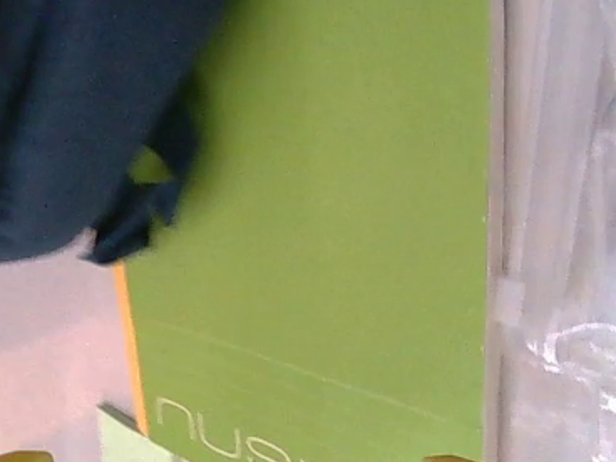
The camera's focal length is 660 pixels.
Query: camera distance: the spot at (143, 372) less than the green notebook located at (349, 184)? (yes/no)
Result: No.
